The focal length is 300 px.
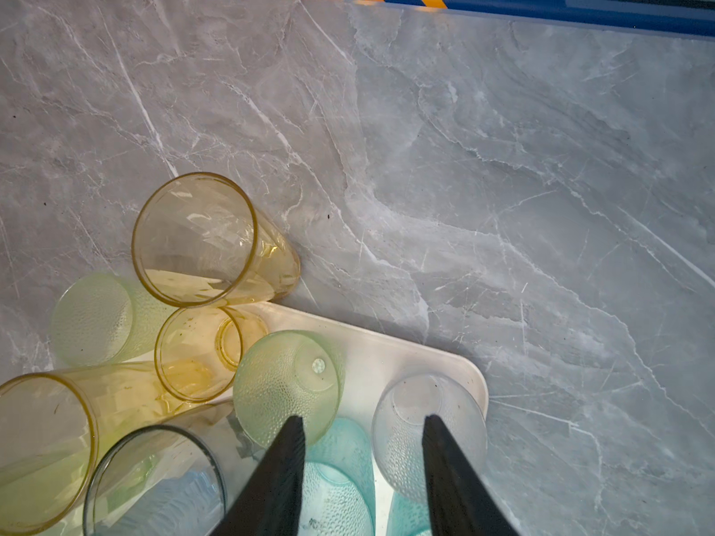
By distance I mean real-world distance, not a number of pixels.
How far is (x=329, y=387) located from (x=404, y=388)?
5.2cm

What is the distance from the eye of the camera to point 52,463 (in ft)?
0.630

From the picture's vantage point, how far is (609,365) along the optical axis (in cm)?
28.5

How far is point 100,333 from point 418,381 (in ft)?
0.848

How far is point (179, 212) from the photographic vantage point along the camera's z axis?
21.3 centimetres

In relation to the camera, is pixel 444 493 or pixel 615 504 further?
pixel 615 504

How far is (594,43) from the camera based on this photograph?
330 mm

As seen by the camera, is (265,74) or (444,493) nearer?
(444,493)

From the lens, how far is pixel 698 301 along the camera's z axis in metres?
0.283

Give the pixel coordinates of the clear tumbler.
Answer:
(404, 418)

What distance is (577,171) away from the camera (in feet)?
1.025

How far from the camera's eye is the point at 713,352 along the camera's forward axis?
0.276 meters

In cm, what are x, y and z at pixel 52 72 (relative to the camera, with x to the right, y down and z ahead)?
(-39.6, -24.0, 40.1)

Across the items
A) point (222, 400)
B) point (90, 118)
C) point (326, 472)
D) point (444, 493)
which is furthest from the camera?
point (90, 118)

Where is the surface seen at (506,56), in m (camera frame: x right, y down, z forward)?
(0.175, -0.231, 0.338)

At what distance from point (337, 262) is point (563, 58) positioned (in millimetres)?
340

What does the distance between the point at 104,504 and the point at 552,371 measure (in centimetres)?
35.7

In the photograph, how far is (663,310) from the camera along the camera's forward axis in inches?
11.25
